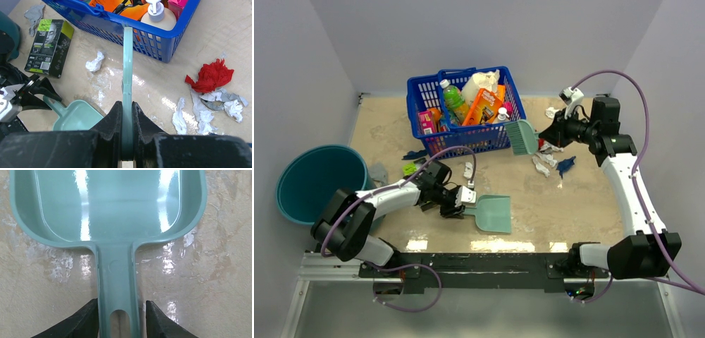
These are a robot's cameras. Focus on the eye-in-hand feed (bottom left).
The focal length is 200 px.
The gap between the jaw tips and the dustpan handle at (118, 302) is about 1.4 centimeters.
